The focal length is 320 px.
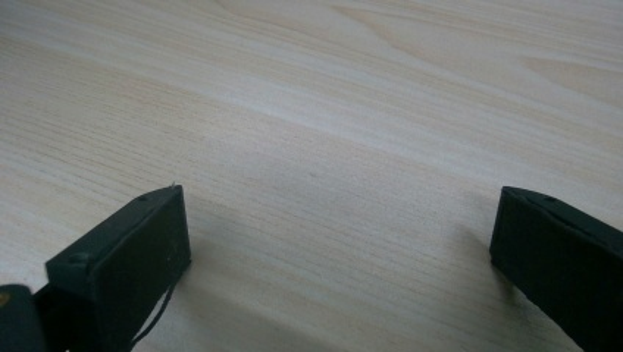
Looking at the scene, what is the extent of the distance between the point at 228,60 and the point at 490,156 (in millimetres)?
109

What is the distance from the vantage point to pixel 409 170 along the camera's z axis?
110mm

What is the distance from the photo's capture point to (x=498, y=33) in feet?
0.47

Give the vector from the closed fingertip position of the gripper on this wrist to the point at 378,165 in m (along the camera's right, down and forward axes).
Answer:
(0.015, -0.010, -0.002)

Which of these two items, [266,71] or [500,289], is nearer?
[500,289]

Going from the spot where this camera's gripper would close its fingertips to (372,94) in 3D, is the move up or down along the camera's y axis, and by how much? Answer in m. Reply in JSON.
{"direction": "up", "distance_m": 0.038}

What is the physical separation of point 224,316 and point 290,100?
0.259 ft

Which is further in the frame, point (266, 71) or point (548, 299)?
point (266, 71)

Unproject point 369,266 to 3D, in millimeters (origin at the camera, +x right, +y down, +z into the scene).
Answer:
(17, 27, 95)

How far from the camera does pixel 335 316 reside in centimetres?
8.8

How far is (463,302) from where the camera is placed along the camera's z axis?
9.0 cm

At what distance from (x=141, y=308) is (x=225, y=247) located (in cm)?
3.6

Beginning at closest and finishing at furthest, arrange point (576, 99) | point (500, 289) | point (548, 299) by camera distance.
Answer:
1. point (548, 299)
2. point (500, 289)
3. point (576, 99)

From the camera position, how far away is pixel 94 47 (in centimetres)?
13.8

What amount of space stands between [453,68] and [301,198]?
0.09m

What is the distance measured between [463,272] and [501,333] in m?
0.02

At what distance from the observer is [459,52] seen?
0.14m

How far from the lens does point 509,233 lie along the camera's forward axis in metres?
0.08

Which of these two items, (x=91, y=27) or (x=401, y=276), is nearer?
(x=401, y=276)

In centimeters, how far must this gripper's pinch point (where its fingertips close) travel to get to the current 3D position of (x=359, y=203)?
1.1

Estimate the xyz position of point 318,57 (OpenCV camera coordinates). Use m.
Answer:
(0.003, -0.050, 0.135)

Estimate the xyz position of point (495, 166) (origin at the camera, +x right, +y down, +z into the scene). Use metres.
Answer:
(0.064, -0.003, 0.110)

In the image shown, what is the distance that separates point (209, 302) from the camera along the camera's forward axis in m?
0.09

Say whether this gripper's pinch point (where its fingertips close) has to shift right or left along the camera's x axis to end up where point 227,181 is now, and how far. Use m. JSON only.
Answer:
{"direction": "left", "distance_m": 0.037}

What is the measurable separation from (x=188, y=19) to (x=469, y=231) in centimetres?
14.7

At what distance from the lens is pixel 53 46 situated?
5.48 inches

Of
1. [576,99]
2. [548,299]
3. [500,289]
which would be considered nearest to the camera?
[548,299]
